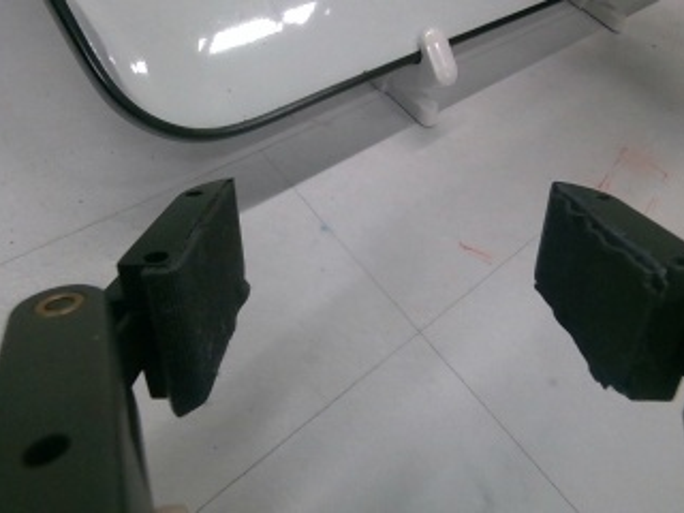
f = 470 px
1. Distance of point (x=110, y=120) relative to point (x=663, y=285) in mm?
184
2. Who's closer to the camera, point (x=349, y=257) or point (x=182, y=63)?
point (x=182, y=63)
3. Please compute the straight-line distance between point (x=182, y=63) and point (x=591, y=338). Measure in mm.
128
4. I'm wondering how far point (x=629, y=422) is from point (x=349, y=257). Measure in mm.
108
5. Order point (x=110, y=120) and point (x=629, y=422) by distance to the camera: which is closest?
point (x=629, y=422)
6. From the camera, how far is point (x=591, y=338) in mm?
87
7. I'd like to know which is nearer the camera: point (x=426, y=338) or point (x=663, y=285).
point (x=663, y=285)
